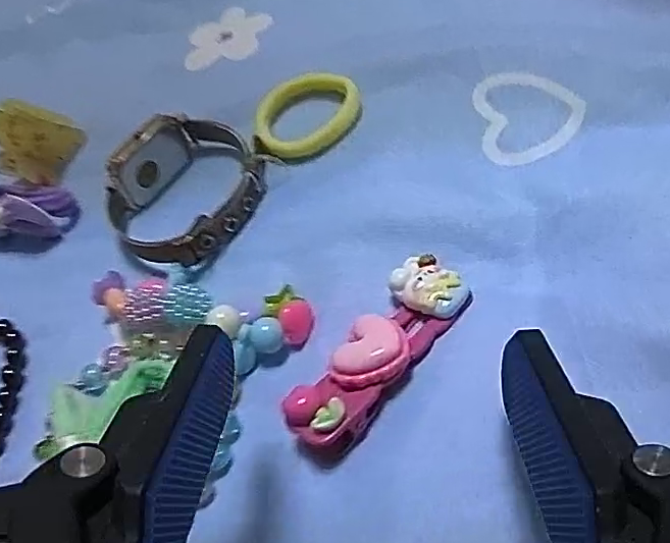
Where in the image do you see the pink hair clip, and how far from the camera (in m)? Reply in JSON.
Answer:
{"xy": [371, 367], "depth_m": 0.148}

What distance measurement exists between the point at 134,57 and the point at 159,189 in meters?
0.097

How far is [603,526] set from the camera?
0.214 ft

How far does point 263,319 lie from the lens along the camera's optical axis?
0.547 feet

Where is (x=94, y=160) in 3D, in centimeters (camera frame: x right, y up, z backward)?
(-10.1, 4.4, -24.7)

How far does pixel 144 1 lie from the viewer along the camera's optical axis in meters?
0.306

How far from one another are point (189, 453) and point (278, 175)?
0.430ft

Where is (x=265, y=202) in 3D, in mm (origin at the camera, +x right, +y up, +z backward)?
(-23, 22, -205)

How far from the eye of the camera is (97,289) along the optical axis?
0.641 ft

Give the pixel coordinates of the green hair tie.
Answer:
[91, 402]

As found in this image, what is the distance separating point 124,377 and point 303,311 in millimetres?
55

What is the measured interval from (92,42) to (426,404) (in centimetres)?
26.3

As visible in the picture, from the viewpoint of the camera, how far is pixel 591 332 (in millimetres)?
144

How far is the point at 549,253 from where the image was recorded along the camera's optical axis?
161 millimetres

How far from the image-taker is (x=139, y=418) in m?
0.092

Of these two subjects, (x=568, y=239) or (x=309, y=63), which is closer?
(x=568, y=239)

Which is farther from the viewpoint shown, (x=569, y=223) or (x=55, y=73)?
(x=55, y=73)

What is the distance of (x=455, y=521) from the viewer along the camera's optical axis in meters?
0.130

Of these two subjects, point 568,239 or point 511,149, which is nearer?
point 568,239
